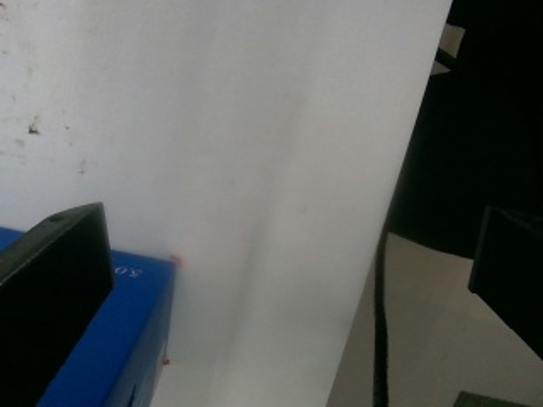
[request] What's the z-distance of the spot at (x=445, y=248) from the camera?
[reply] The depth is 43.0 centimeters.
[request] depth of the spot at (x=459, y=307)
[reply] Estimated at 102.9 centimeters.
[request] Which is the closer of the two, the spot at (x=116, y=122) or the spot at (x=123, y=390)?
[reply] The spot at (x=123, y=390) is in front.
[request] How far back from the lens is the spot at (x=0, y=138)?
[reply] 24.8 centimeters, roughly.
